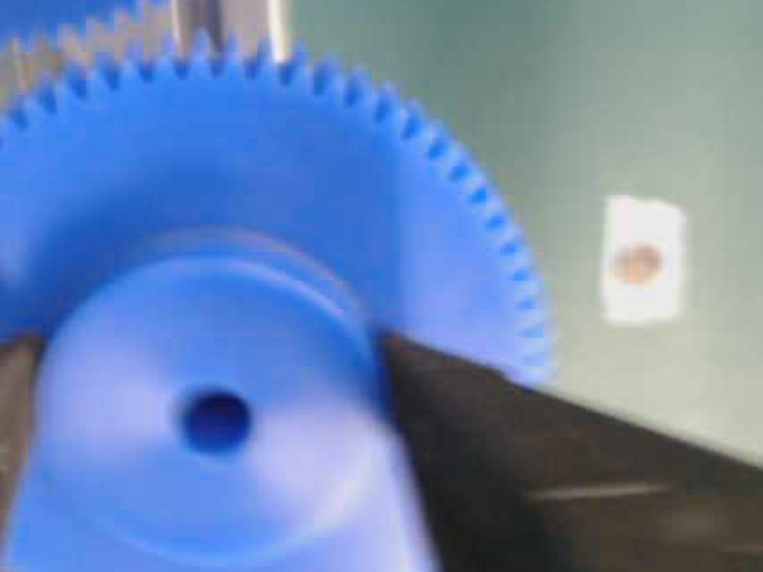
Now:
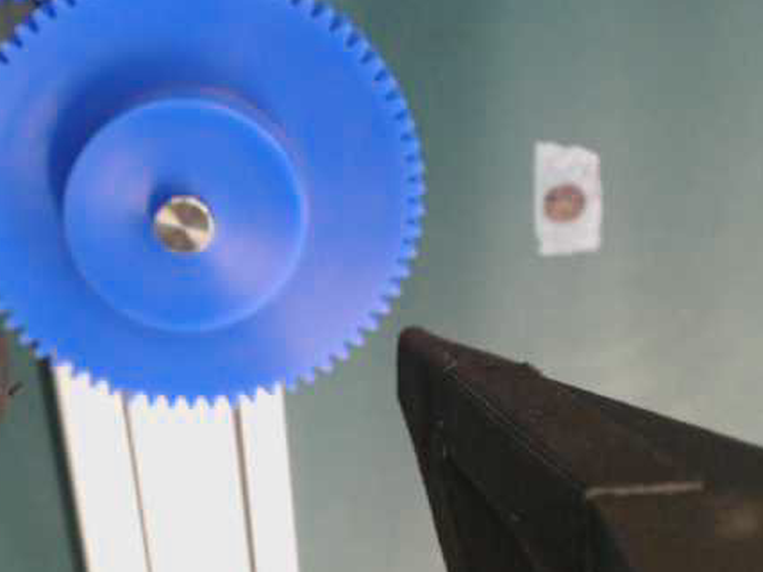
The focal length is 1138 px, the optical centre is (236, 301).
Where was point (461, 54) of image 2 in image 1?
[527, 94]
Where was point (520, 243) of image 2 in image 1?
[585, 311]
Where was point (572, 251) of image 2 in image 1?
[646, 317]
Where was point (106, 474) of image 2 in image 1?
hidden
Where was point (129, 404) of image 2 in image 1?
hidden
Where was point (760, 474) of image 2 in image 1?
on the gripper
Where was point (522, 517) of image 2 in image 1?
on the gripper
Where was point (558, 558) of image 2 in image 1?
on the gripper
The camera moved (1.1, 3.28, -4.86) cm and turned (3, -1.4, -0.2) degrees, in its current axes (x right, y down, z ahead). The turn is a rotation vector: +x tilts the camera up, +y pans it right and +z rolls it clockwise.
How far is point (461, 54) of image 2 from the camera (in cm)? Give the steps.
Match in image 1: (527, 94)
Lens distortion: small
Without the rotation = (527, 94) rotated by (-3, 1.4, 0.2) degrees = (555, 155)
Shift in y = 155 - 54 = 101 px
Pixels from centre = 155 - 301 = -146 px
Depth = (focal length * move down - pixels from centre * move ahead) / shift = (1138 * 3.28 - (-146) * (-4.86)) / 101 = (3732.64 - 709.56) / 101 = 3023.08 / 101 = 29.9 cm
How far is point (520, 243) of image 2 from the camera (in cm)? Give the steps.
Match in image 1: (585, 311)
Lens distortion: small
Without the rotation = (585, 311) rotated by (-3, 1.4, 0.2) degrees = (616, 372)
Shift in y = 372 - 243 = 129 px
Pixels from centre = 372 - 301 = 71 px
Depth = (focal length * move down - pixels from centre * move ahead) / shift = (1138 * 3.28 - 71 * (-4.86)) / 129 = (3732.64 - (-345.06)) / 129 = 4077.7 / 129 = 31.6 cm
